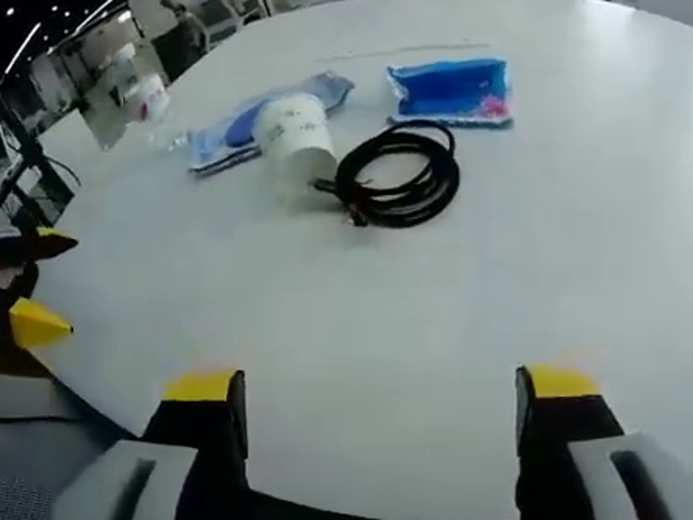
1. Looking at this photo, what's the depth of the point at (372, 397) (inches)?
6.7 in.
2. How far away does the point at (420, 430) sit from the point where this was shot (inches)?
6.1 in.
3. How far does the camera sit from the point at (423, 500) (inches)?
5.2 in.
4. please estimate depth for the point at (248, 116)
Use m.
0.375 m.
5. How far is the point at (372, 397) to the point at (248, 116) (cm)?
35.4 cm.
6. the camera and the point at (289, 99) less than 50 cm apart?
Yes.
